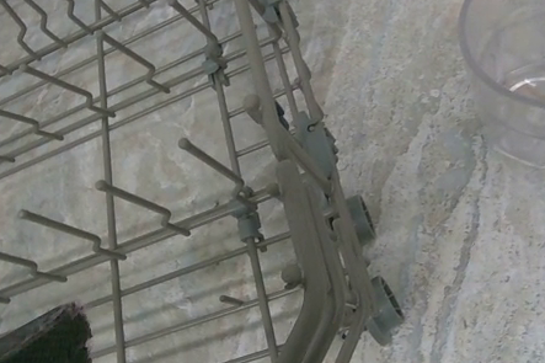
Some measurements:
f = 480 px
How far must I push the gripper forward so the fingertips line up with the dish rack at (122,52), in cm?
roughly 31 centimeters
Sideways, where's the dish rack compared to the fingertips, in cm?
16 centimeters to the left
